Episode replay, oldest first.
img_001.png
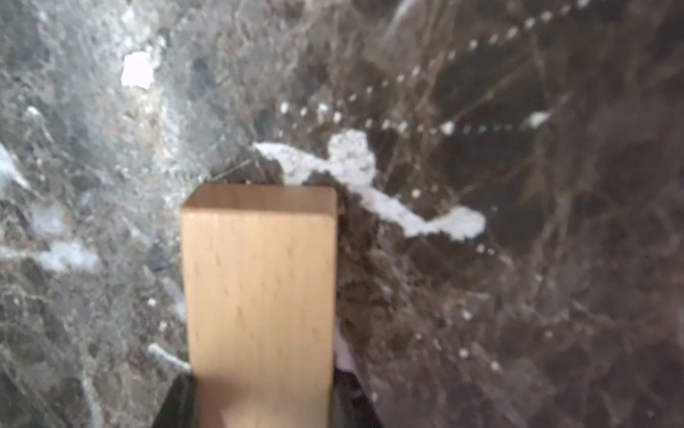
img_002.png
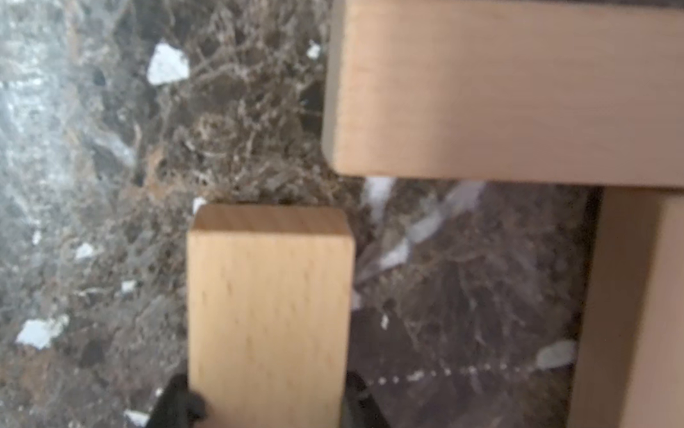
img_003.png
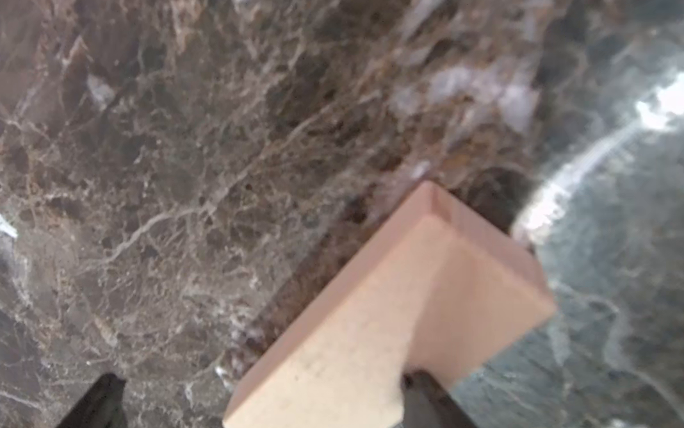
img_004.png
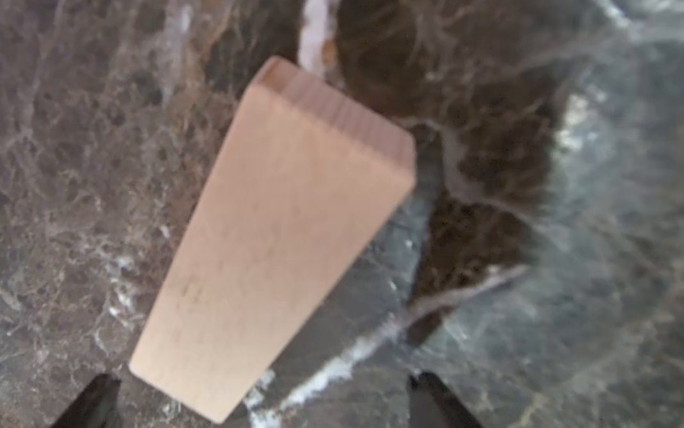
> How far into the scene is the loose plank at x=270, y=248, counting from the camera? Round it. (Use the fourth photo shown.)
It's roughly 8 cm from the lens.
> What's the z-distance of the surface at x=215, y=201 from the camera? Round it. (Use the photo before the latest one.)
The surface at x=215, y=201 sits about 11 cm away.
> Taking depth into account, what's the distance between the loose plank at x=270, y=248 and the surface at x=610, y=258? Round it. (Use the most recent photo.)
Somewhere around 6 cm.
